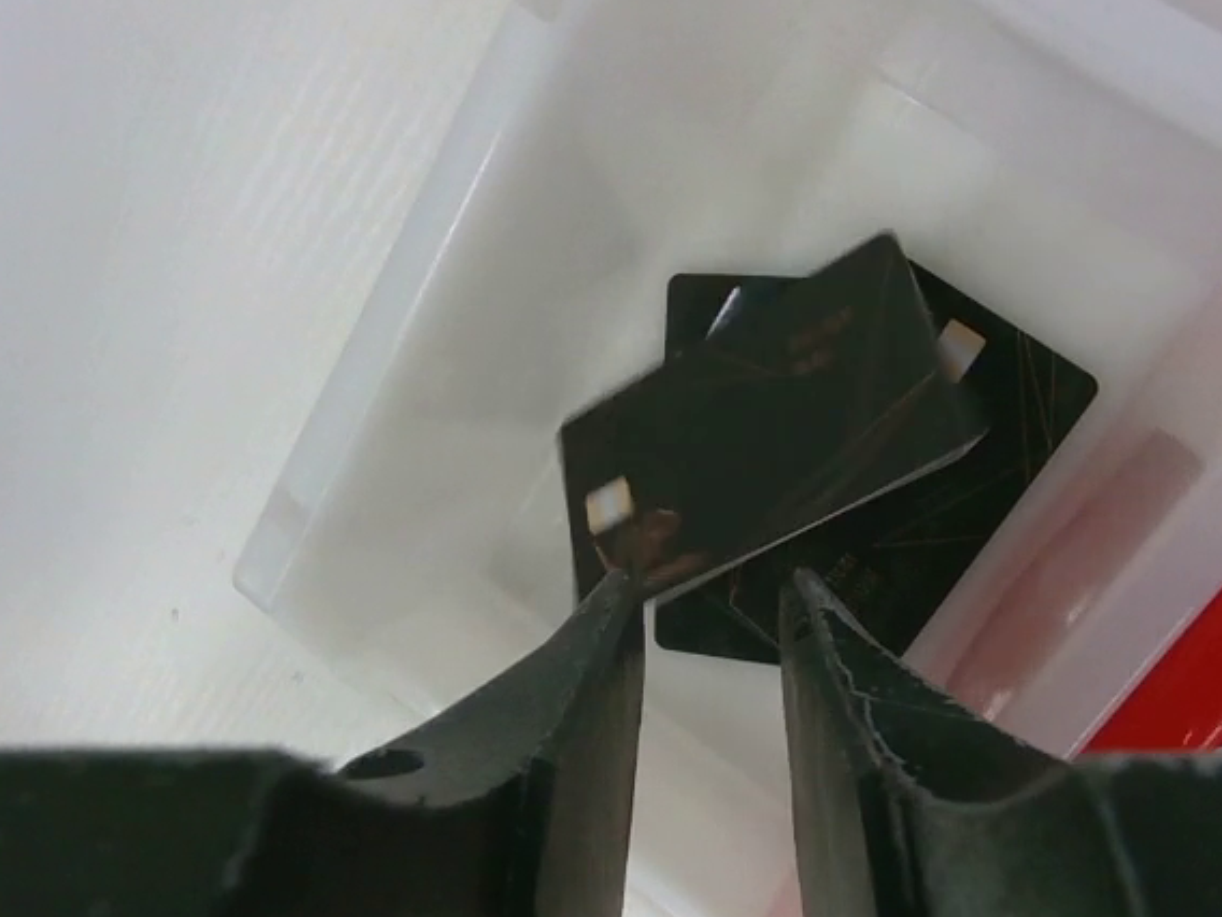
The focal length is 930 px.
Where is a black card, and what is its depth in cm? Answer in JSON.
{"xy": [803, 412], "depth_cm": 16.9}
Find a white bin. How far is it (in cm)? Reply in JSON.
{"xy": [728, 113], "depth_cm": 19.0}
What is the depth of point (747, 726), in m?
0.213
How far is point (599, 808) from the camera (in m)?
0.092
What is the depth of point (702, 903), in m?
0.200
